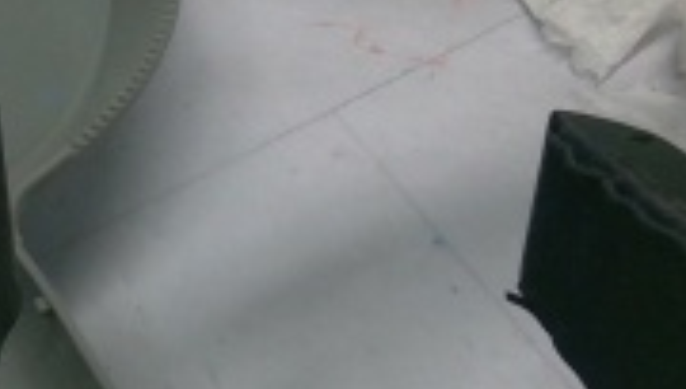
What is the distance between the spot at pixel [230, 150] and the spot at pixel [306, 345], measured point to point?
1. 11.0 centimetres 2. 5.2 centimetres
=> 2.
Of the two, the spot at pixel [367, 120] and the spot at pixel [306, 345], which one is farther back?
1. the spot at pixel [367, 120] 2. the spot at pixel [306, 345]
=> 1.
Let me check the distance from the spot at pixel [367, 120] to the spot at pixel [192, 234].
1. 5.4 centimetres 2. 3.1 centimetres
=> 1.
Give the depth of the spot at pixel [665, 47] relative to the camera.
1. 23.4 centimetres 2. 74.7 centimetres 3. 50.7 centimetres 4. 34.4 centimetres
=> 1.
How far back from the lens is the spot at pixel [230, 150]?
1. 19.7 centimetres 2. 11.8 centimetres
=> 1.
